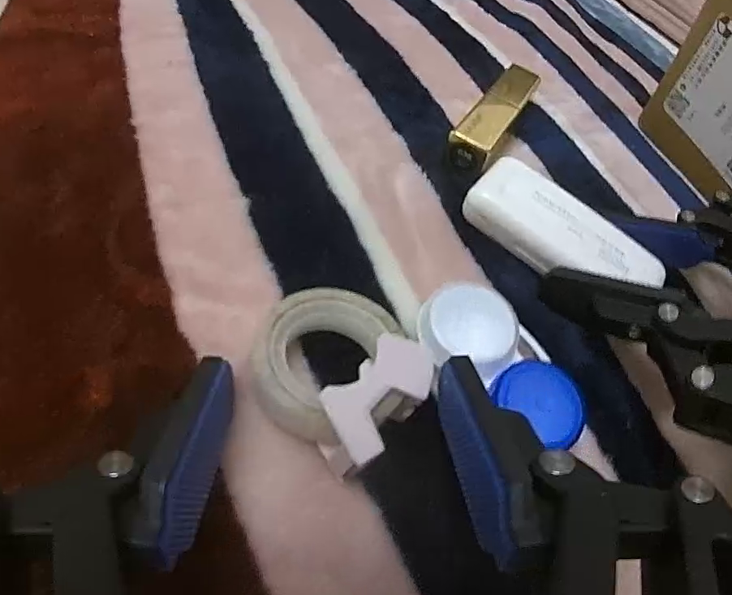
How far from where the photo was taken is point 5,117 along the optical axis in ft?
0.501

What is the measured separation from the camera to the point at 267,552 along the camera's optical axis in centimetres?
10.6

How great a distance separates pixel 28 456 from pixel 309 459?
72mm

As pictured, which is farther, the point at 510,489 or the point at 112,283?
the point at 112,283

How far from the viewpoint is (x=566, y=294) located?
0.527ft

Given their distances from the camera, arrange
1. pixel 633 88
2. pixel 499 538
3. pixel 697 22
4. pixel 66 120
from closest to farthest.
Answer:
pixel 499 538, pixel 66 120, pixel 697 22, pixel 633 88

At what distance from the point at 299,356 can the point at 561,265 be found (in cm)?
9.5

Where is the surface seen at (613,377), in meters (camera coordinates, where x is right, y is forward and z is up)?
(0.088, 0.159, -0.030)

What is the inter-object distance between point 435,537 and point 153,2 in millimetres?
286

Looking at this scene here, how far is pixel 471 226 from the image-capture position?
0.184 m

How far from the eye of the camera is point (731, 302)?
19.7cm

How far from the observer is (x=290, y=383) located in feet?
0.415

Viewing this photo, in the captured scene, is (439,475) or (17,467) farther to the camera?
(439,475)

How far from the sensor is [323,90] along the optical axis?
206 mm

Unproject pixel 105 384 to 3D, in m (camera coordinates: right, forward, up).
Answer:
(-0.067, 0.116, -0.024)

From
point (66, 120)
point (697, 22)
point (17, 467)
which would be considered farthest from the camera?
point (697, 22)

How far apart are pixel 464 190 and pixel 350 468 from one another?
122mm

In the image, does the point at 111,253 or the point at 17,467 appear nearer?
the point at 17,467

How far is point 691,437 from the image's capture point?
0.152 metres

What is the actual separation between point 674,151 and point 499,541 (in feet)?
0.901

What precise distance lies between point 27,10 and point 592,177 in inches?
12.68

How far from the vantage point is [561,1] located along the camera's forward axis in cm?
36.8

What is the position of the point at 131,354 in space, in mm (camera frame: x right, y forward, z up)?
(-62, 123, -17)
